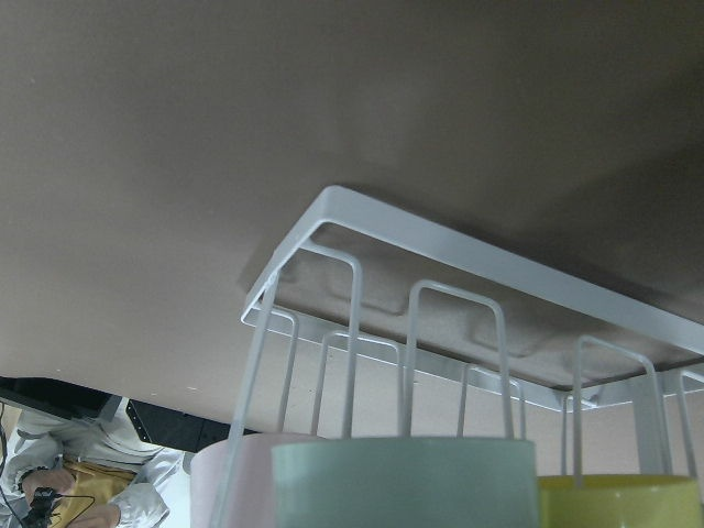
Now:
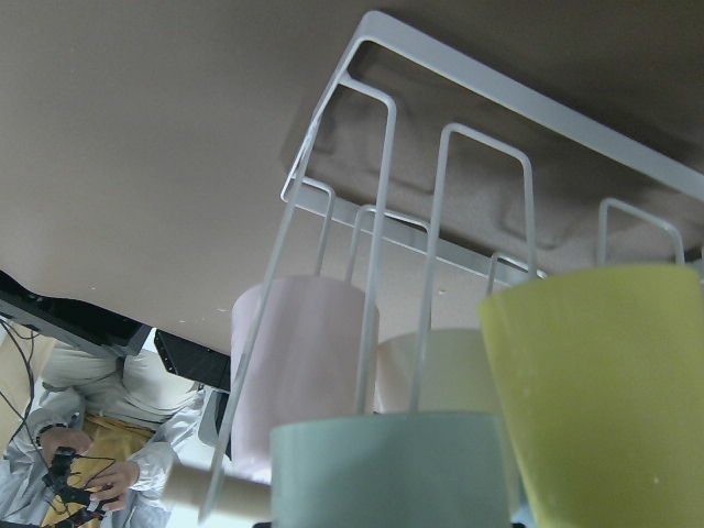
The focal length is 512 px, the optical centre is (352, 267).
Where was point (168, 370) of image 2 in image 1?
[142, 439]
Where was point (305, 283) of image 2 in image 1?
[269, 440]
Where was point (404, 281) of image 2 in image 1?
[377, 373]
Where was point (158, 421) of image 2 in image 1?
[140, 463]
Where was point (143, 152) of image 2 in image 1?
[97, 276]
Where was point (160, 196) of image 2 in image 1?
[119, 308]
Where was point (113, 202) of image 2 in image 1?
[71, 310]
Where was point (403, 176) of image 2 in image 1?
[371, 301]
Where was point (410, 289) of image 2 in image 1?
[385, 379]
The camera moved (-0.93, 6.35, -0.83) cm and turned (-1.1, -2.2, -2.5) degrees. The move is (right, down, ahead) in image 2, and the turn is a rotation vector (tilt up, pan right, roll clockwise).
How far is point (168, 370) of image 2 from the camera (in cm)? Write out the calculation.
In image 1: (142, 439)
Lens distortion: small
Corrected for the turn = (142, 439) rotated by (1.1, 2.2, 2.5) degrees = (159, 417)
Parallax in y = 417 - 370 = 47 px
Pixels from centre = 417 - 267 = 150 px
Depth = (focal length * move down - pixels from centre * move ahead) / parallax = (512 * 6.35 - 150 * (-0.83)) / 47 = (3251.2 - (-124.5)) / 47 = 3375.7 / 47 = 71.8 cm
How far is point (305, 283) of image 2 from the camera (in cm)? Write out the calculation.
In image 1: (269, 440)
Lens distortion: small
Corrected for the turn = (269, 440) rotated by (1.1, 2.2, 2.5) degrees = (282, 425)
Parallax in y = 425 - 283 = 142 px
Pixels from centre = 425 - 267 = 158 px
Depth = (focal length * move down - pixels from centre * move ahead) / parallax = (512 * 6.35 - 158 * (-0.83)) / 142 = (3251.2 - (-131.14)) / 142 = 3382.34 / 142 = 23.8 cm
